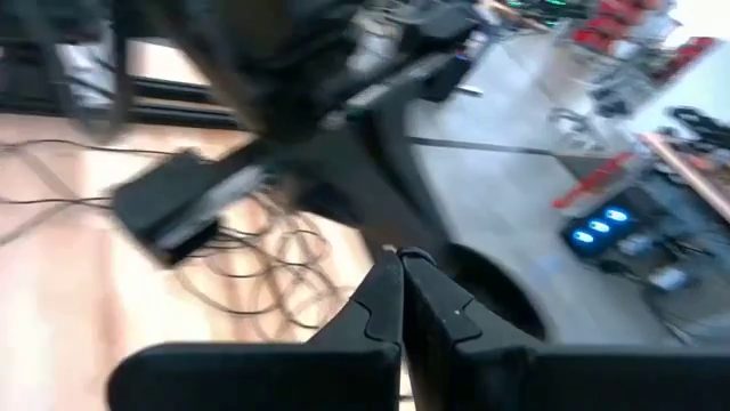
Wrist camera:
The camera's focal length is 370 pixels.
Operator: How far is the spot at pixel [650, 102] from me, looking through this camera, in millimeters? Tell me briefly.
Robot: In this image, the depth of the spot at pixel [650, 102] is roughly 3833 mm.
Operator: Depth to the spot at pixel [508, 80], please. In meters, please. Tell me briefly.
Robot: The depth of the spot at pixel [508, 80] is 3.966 m.
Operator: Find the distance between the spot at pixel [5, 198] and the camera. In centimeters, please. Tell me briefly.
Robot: Along the camera's viewing axis, the spot at pixel [5, 198] is 34.8 cm out.
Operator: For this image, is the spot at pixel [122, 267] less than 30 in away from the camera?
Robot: Yes
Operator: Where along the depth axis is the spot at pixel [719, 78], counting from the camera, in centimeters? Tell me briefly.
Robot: The spot at pixel [719, 78] lies at roughly 345.8 cm from the camera.
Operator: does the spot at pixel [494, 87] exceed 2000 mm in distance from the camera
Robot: Yes
